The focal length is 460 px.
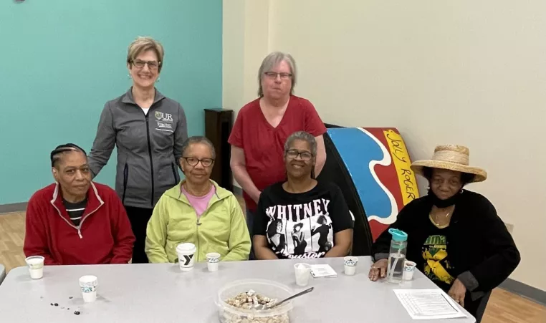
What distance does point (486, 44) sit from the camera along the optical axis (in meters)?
3.11

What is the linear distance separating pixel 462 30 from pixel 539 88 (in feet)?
2.27

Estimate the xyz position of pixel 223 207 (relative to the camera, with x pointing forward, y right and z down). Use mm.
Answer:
(2090, -227, 209)

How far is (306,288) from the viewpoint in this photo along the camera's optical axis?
5.35 ft

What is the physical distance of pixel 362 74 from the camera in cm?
406

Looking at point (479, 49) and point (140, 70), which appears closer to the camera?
point (140, 70)

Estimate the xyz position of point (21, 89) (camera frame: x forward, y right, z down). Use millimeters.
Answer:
(4441, -2435, -695)

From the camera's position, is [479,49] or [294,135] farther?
[479,49]

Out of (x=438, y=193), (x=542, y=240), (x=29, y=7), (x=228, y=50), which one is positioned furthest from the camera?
(x=228, y=50)

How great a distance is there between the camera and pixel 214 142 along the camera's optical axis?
5363mm

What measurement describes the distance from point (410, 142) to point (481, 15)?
3.49 feet

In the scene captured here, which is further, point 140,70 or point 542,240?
point 542,240

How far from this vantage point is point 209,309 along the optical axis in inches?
57.5

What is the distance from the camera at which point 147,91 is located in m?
2.32

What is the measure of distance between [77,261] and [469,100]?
2706 millimetres

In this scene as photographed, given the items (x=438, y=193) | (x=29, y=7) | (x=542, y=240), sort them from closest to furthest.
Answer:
(x=438, y=193) → (x=542, y=240) → (x=29, y=7)

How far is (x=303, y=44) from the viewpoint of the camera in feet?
15.4

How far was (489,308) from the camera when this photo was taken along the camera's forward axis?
9.66 feet

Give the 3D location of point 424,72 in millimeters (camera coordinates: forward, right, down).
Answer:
(3535, 1170, -686)

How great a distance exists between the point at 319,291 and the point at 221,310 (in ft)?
1.27

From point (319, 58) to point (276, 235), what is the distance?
9.30 feet

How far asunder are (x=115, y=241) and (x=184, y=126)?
0.69 metres

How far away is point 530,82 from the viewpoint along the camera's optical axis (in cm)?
290
